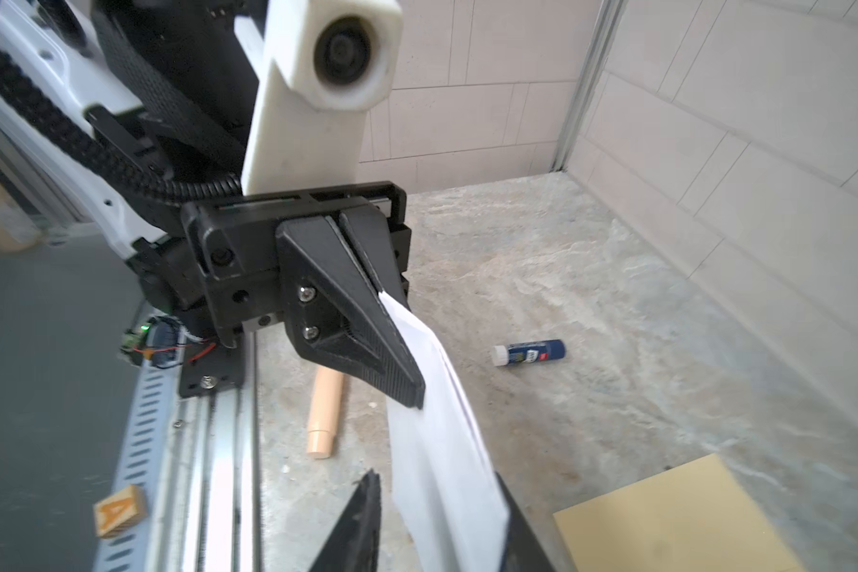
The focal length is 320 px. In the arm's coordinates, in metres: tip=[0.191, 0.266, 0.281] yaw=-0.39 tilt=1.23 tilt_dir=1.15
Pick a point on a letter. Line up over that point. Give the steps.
Letter: at (435, 446)
Spot straight below the gripper: below the image
Error right in the image ≈ 0.003 m
Error up in the image ≈ 0.013 m
Image right, in the arm's axes = (cos(yaw), sin(yaw)) = (cos(-0.39), sin(-0.39)) = (0.925, -0.380)
Image up, in the arm's axes = (-sin(yaw), cos(yaw)) = (0.380, 0.925)
Move = error right · image right + error up · image up = 0.003 · (0.925, -0.380) + 0.013 · (0.380, 0.925) = (0.008, 0.011) m
Target = tip + move = (0.191, 0.266) + (0.008, 0.011) = (0.199, 0.277) m
Distance to move = √(0.008² + 0.011²) = 0.014 m
Already lined up (within 0.02 m)? 0.014 < 0.02, so yes
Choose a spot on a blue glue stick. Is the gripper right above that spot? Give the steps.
Blue glue stick: at (530, 351)
Spot straight below the gripper: below the image
Error right in the image ≈ 0.157 m
Error up in the image ≈ 0.225 m
Image right, in the arm's axes = (cos(yaw), sin(yaw)) = (cos(-0.39), sin(-0.39)) = (0.925, -0.380)
Image up, in the arm's axes = (-sin(yaw), cos(yaw)) = (0.380, 0.925)
Move = error right · image right + error up · image up = 0.157 · (0.925, -0.380) + 0.225 · (0.380, 0.925) = (0.231, 0.148) m
Target = tip + move = (0.191, 0.266) + (0.231, 0.148) = (0.422, 0.414) m
Distance to move = √(0.231² + 0.148²) = 0.274 m
Lined up (within 0.02 m)? 0.274 ≥ 0.02, so no
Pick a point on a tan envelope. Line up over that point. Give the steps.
Tan envelope: at (683, 520)
Spot straight below the gripper: below the image
Error right in the image ≈ 0.291 m
Error up in the image ≈ 0.048 m
Image right, in the arm's axes = (cos(yaw), sin(yaw)) = (cos(-0.39), sin(-0.39)) = (0.925, -0.380)
Image up, in the arm's axes = (-sin(yaw), cos(yaw)) = (0.380, 0.925)
Move = error right · image right + error up · image up = 0.291 · (0.925, -0.380) + 0.048 · (0.380, 0.925) = (0.287, -0.066) m
Target = tip + move = (0.191, 0.266) + (0.287, -0.066) = (0.478, 0.200) m
Distance to move = √(0.287² + (-0.066)²) = 0.294 m
Already lined up (within 0.02 m)? 0.294 ≥ 0.02, so no
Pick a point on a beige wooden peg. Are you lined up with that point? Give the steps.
Beige wooden peg: at (325, 411)
Spot straight below the gripper: below the image
Error right in the image ≈ -0.095 m
Error up in the image ≈ 0.142 m
Image right, in the arm's axes = (cos(yaw), sin(yaw)) = (cos(-0.39), sin(-0.39)) = (0.925, -0.380)
Image up, in the arm's axes = (-sin(yaw), cos(yaw)) = (0.380, 0.925)
Move = error right · image right + error up · image up = -0.095 · (0.925, -0.380) + 0.142 · (0.380, 0.925) = (-0.034, 0.167) m
Target = tip + move = (0.191, 0.266) + (-0.034, 0.167) = (0.157, 0.433) m
Distance to move = √((-0.034)² + 0.167²) = 0.170 m
Lined up (within 0.02 m)? 0.170 ≥ 0.02, so no
